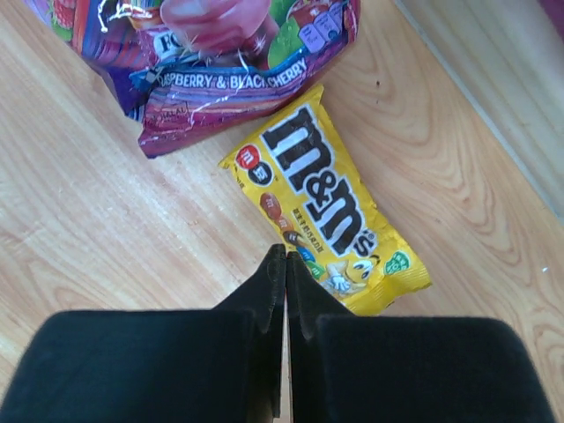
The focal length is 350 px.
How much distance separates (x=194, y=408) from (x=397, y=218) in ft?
0.612

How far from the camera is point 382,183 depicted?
19.5cm

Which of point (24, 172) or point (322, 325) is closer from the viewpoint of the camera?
point (322, 325)

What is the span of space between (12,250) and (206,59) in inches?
5.69

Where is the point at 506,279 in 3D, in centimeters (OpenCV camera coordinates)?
(13.9, 4.1, 21.6)

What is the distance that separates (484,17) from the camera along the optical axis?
0.460ft

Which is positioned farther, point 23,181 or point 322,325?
point 23,181

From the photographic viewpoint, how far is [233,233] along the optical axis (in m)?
0.192

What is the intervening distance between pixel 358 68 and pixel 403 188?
0.070 metres

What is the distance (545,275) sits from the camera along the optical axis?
0.718ft

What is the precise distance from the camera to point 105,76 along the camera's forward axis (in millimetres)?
147

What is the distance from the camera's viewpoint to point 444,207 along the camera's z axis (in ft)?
0.664

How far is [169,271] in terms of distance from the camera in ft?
0.630

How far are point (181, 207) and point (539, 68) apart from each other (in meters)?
0.176

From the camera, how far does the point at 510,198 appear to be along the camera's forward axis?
20.6 cm

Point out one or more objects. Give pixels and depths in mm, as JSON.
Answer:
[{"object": "purple candy pack", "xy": [211, 53], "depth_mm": 147}]

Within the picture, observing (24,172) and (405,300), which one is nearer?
(24,172)

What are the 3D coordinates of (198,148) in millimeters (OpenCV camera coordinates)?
(-47, -35, 181)
